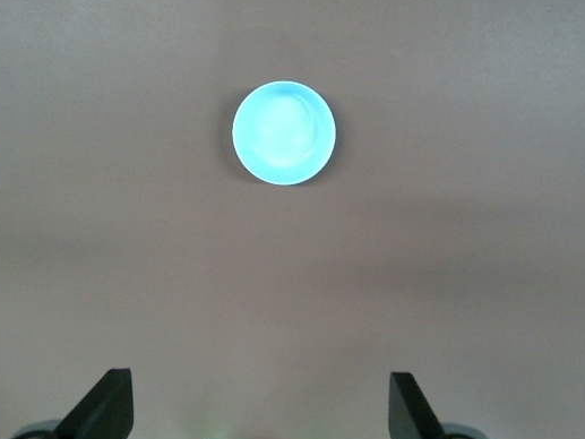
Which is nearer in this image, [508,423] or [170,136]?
[170,136]

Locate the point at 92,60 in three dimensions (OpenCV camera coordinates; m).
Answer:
(-0.240, -0.190, 0.522)

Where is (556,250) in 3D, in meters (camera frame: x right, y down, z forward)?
(0.373, 0.044, 0.613)

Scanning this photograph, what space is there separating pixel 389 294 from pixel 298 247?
5.93 inches

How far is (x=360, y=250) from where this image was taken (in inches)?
23.77

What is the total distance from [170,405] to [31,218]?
0.34 m

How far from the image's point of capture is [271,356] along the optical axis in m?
0.65

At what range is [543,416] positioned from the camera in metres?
0.69

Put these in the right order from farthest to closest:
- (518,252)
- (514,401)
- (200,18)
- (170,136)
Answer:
1. (514,401)
2. (518,252)
3. (170,136)
4. (200,18)

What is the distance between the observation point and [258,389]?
26.03 inches

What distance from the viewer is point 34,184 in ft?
1.84

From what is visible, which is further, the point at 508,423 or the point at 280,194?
the point at 508,423

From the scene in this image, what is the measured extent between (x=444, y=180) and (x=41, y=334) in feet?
1.98

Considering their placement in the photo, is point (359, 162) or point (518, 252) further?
point (518, 252)

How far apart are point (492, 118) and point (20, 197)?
2.026ft

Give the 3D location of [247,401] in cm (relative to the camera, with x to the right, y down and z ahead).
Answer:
(-6.9, 27.8, 66.6)

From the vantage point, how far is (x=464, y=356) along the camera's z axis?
657mm

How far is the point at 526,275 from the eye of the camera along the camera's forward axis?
2.043ft

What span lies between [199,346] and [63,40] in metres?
0.44

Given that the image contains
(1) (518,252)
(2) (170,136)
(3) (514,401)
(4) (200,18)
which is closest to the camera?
(4) (200,18)

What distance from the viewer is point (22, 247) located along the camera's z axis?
0.58m

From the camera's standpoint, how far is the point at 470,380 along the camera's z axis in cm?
67.1

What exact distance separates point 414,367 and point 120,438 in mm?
592
